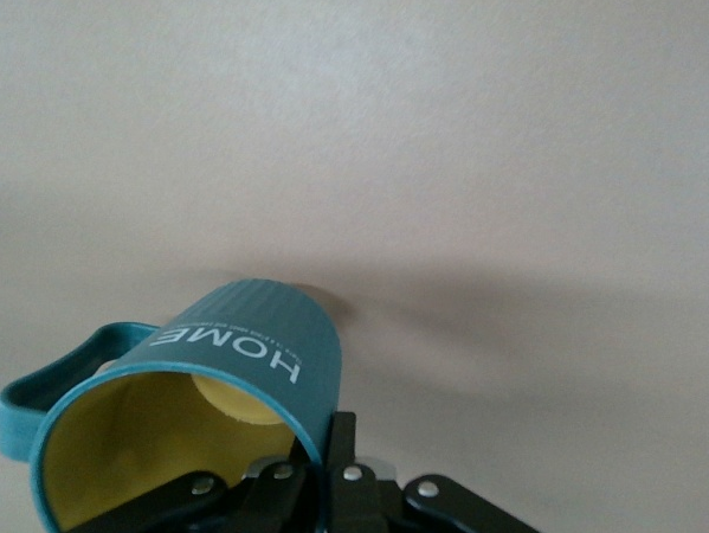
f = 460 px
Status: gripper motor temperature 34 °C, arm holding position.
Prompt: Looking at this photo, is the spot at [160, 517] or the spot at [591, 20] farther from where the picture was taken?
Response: spot at [591, 20]

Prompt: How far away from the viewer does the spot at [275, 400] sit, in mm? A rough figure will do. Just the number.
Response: 116

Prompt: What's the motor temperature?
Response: 34 °C

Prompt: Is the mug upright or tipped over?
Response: Tipped over

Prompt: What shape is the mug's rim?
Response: Round

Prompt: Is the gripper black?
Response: Yes, the gripper is black.

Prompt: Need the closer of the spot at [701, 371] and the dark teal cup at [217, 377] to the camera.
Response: dark teal cup at [217, 377]

